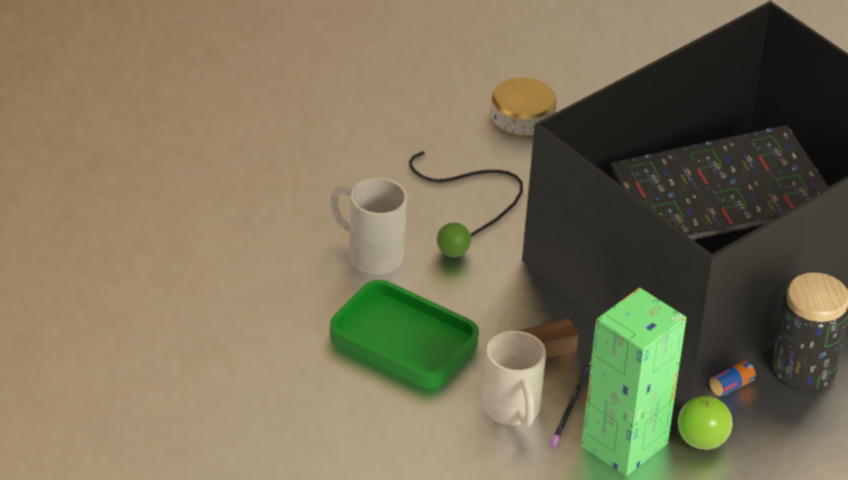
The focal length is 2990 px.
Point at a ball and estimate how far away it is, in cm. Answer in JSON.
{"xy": [453, 239], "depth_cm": 366.9}
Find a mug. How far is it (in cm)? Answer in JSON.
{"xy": [374, 224], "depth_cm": 361.4}
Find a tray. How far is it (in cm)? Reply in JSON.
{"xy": [404, 333], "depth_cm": 358.8}
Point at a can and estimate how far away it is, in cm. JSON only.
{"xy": [521, 104], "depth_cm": 387.2}
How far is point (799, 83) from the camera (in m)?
3.77
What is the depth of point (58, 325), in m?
3.57
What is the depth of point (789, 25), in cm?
374.1
